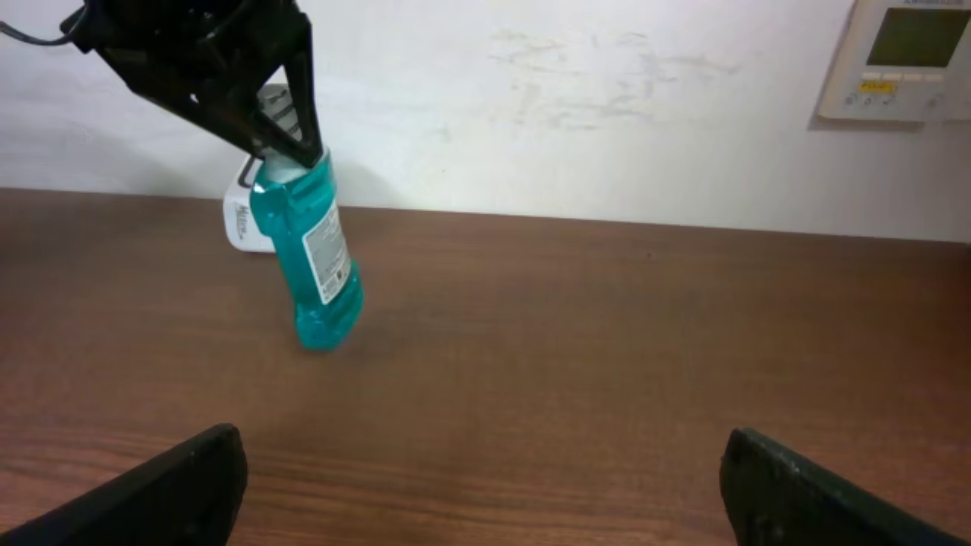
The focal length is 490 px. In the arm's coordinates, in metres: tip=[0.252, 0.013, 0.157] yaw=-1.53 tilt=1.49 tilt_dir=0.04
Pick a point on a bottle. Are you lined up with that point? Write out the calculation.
Bottle: pixel (292, 197)
Where the gripper would land if lowered vertically: below the image
Gap right in the image ≈ -0.110 m
Gap up in the image ≈ 0.200 m
Image right, in the arm's axes = (cos(yaw), sin(yaw)) = (cos(-1.53), sin(-1.53)) = (0.041, -0.999)
Image up, in the arm's axes = (-sin(yaw), cos(yaw)) = (0.999, 0.041)
Move = gap right · image right + gap up · image up = -0.110 · (0.041, -0.999) + 0.200 · (0.999, 0.041) = (0.195, 0.118) m
Goal = tip + move = (0.252, 0.013) + (0.195, 0.118) = (0.447, 0.131) m
Length of the move = √(0.195² + 0.118²) = 0.228 m
Lined up (within 0.02 m)? 0.228 ≥ 0.02, so no
